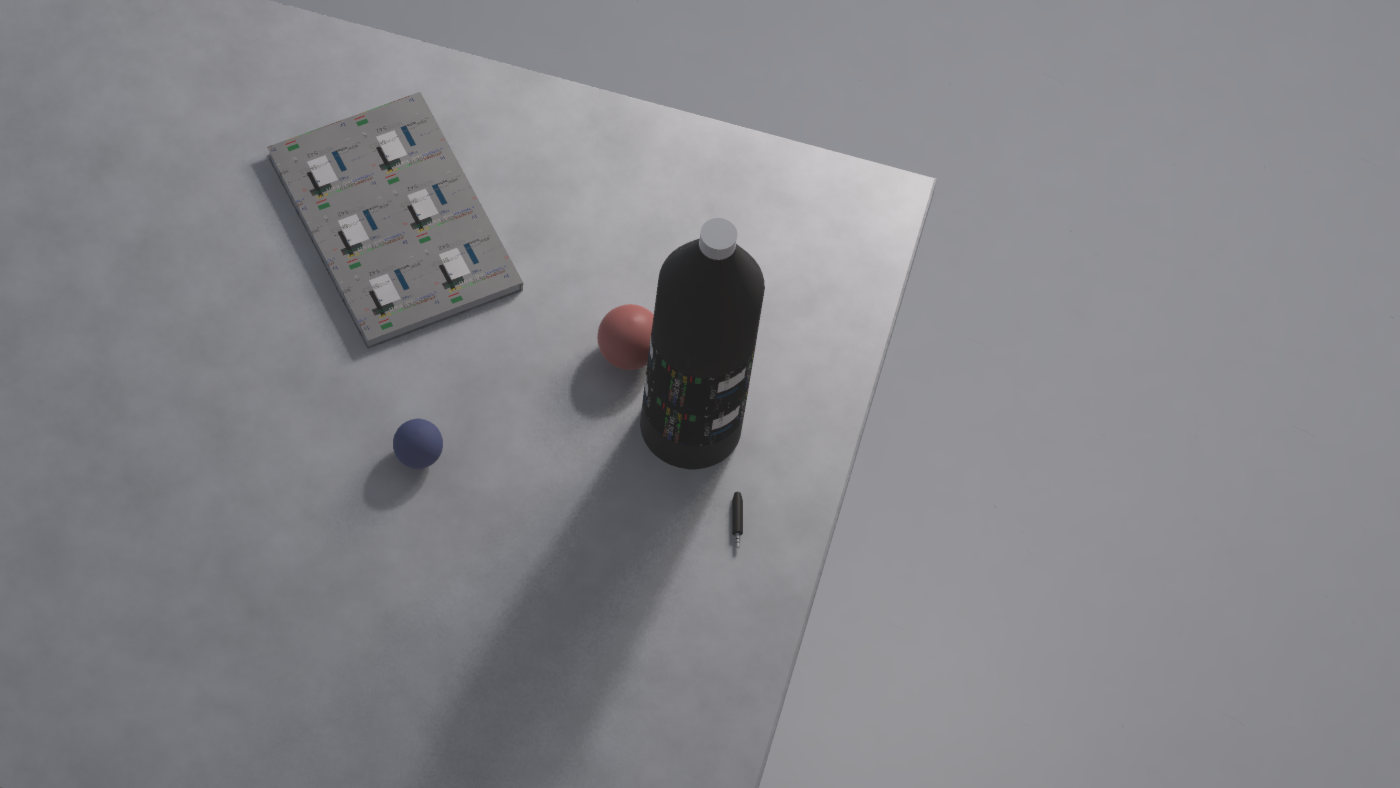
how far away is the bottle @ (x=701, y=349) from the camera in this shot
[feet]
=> 13.5 feet
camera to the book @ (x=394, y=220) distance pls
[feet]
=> 14.4 feet
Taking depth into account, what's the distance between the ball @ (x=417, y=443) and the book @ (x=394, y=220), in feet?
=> 0.8 feet
